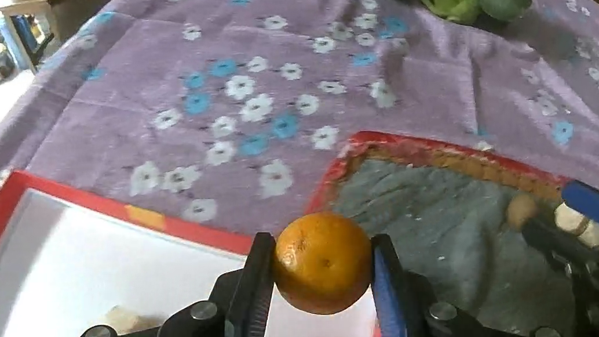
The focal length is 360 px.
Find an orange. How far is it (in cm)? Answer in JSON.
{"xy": [324, 263], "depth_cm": 10.3}
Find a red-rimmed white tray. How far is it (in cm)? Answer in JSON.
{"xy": [36, 246], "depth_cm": 17.9}
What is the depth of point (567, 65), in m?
0.34
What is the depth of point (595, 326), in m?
0.10
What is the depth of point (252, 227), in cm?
21.3
